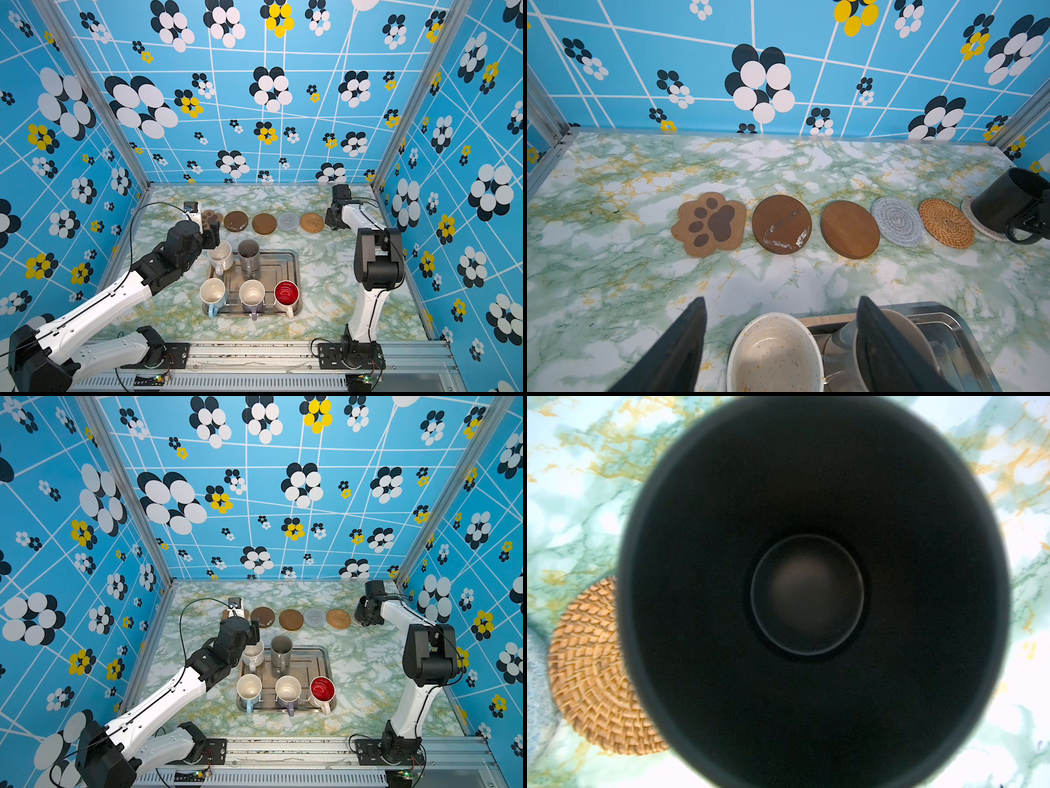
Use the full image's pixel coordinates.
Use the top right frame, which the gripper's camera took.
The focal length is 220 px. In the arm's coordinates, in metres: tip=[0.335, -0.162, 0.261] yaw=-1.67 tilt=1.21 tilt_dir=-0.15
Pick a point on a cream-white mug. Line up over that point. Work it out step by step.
Cream-white mug: at (773, 353)
Going straight down, the gripper lands at: (753, 366)
Offset right in the picture: about 0.025 m
Offset up in the picture: about 0.013 m
Picture right, in the arm's axes = (cos(yaw), sin(yaw)) = (cos(-1.67), sin(-1.67)) = (-0.099, -0.995)
Picture up, in the arm's axes = (-sin(yaw), cos(yaw)) = (0.995, -0.099)
Move = offset right * picture right + offset up * picture up = 0.025 * (-0.099, -0.995) + 0.013 * (0.995, -0.099) = (0.010, -0.026) m
Goal = tip + move = (0.335, -0.162) + (0.010, -0.026) = (0.345, -0.188) m
Distance to move = sqrt(0.010^2 + (-0.026)^2) = 0.028 m
Lined up already (within 0.02 m)? 0.028 >= 0.02, so no
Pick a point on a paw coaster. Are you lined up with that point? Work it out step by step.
Paw coaster: at (709, 224)
Going straight down, the gripper lands at: (753, 366)
Offset right in the picture: about -0.091 m
Offset up in the picture: about 0.183 m
Picture right, in the arm's axes = (cos(yaw), sin(yaw)) = (cos(-1.67), sin(-1.67)) = (-0.099, -0.995)
Picture up, in the arm's axes = (-sin(yaw), cos(yaw)) = (0.995, -0.099)
Move = offset right * picture right + offset up * picture up = -0.091 * (-0.099, -0.995) + 0.183 * (0.995, -0.099) = (0.191, 0.072) m
Goal = tip + move = (0.335, -0.162) + (0.191, 0.072) = (0.526, -0.090) m
Distance to move = sqrt(0.191^2 + 0.072^2) = 0.204 m
Lined up (within 0.02 m)? 0.204 >= 0.02, so no
